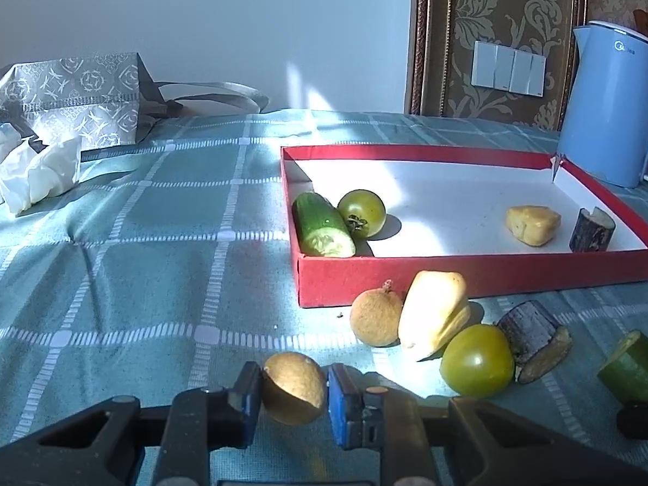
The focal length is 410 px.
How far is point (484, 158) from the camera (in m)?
0.375
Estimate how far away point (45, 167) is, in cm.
32.2
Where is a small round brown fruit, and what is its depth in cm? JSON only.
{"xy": [294, 388], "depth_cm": 13.4}
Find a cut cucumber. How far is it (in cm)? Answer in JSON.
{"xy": [323, 225], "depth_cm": 23.5}
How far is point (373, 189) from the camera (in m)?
0.350
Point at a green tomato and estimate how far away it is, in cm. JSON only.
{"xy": [477, 360], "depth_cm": 16.3}
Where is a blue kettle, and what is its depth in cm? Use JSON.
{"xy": [617, 102], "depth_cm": 39.2}
